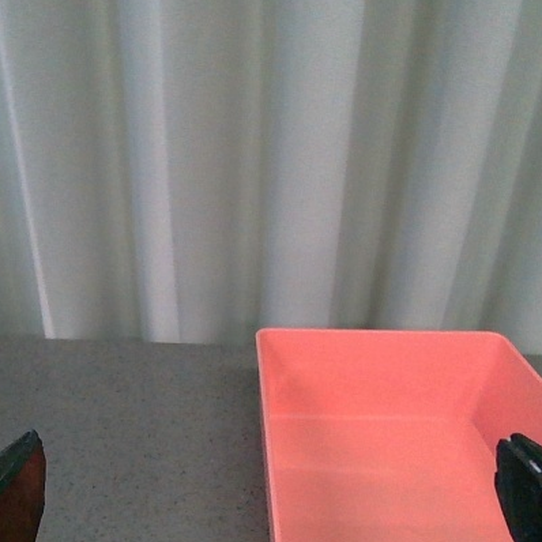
To bring the fingertips to the pink bin at (392,484), the gripper must move 15.0 cm right, 29.8 cm down and 27.7 cm forward.
